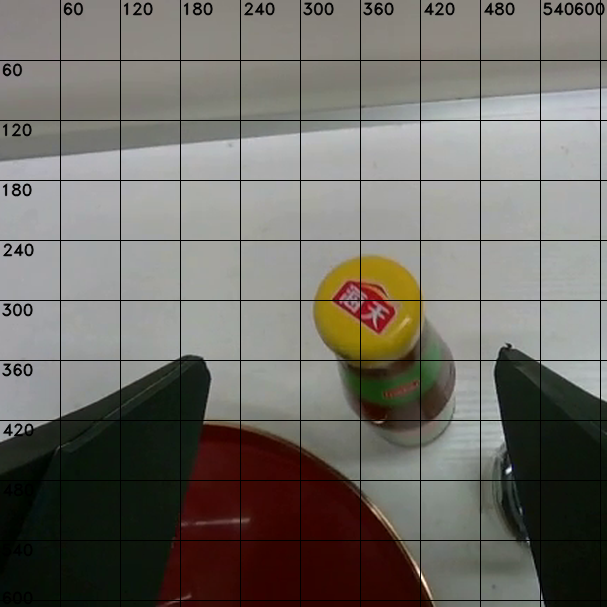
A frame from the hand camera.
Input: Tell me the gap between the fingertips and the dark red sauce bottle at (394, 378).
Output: 0.043 m.
